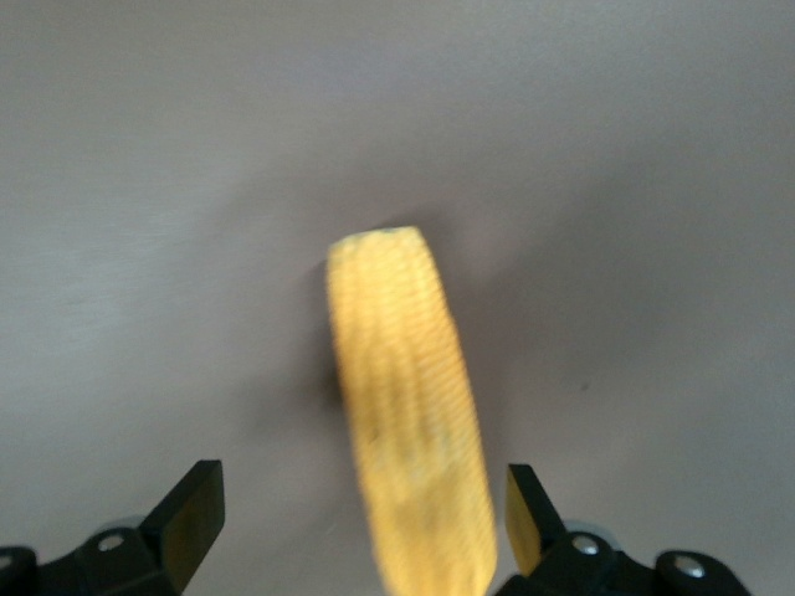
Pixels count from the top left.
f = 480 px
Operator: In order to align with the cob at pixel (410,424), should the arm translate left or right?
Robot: right
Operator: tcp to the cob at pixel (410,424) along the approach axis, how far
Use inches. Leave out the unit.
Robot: 0.5
